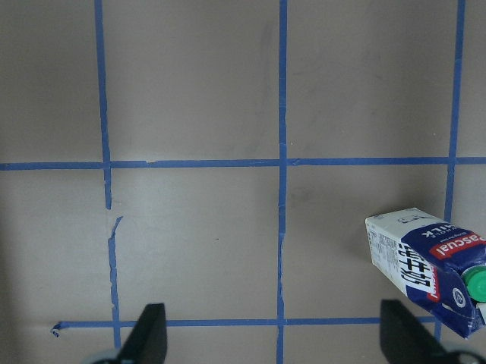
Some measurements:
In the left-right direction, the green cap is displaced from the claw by 197 mm to the right.
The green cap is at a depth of 321 mm.
